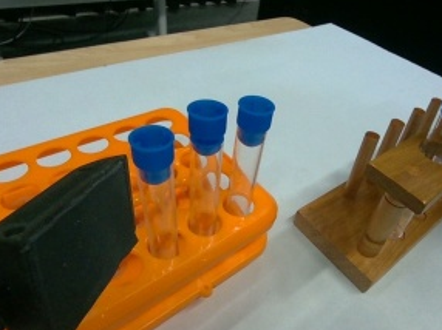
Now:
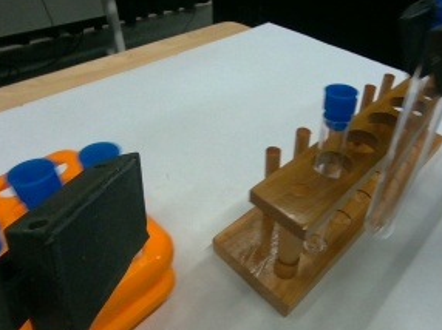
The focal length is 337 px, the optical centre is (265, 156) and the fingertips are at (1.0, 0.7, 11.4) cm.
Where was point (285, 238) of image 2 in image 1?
[380, 216]
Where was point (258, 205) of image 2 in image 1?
[374, 179]
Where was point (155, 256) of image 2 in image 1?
[264, 214]
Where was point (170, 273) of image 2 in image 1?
[265, 235]
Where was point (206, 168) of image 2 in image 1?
[281, 148]
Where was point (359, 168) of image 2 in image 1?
out of view
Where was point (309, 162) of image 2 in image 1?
[418, 148]
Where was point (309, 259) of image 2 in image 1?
[390, 243]
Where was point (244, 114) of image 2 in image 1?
[313, 104]
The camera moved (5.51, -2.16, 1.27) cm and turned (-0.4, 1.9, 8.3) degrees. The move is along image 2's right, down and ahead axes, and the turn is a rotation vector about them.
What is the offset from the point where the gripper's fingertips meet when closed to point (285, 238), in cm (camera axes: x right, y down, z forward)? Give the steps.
Match in image 1: (380, 216)
Lens distortion: small
Without the rotation = (380, 216) rotated by (0.4, -1.9, -8.3) degrees = (375, 197)
Disparity in x = 375 - 285 = 90 px
Pixels from centre = 375 - 265 = 110 px
Depth = (focal length × move right - pixels from centre × move ahead) / disparity = (337 × 5.51 - 110 × 1.27) / 90 = (1856.87 - 139.7) / 90 = 1717.17 / 90 = 19.1 cm
Right of the camera = (x - centre x) × depth / focal length = (285 - 265) × 19.1 / 337 = 1.1 cm
Down from the camera = (y - centre y) × depth / focal length = (238 - 156) × 19.1 / 337 = 4.6 cm
Offset = (right, down, depth) - fingertips = (1.1, 4.6, 19.1) - (1.0, 0.7, 11.4) = (0.1, 3.9, 7.7) cm
Is that point where the fingertips would close? no
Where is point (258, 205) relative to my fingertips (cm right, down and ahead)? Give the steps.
Match in image 1: (374, 179)
Lens distortion: small
Without the rotation = (374, 179) rotated by (0.4, -1.9, -8.3) degrees = (364, 161)
Disparity in x = 364 - 258 = 106 px
Pixels from centre = 364 - 265 = 99 px
Depth = (focal length × move right - pixels from centre × move ahead) / disparity = (337 × 5.51 - 99 × 1.27) / 106 = (1856.87 - 125.73) / 106 = 1731.14 / 106 = 16.3 cm
Right of the camera = (x - centre x) × depth / focal length = (258 - 265) × 16.3 / 337 = -0.3 cm
Down from the camera = (y - centre y) × depth / focal length = (205 - 156) × 16.3 / 337 = 2.4 cm
Offset = (right, down, depth) - fingertips = (-0.3, 2.4, 16.3) - (1.0, 0.7, 11.4) = (-1.3, 1.7, 4.9) cm
Is that point where the fingertips would close? no
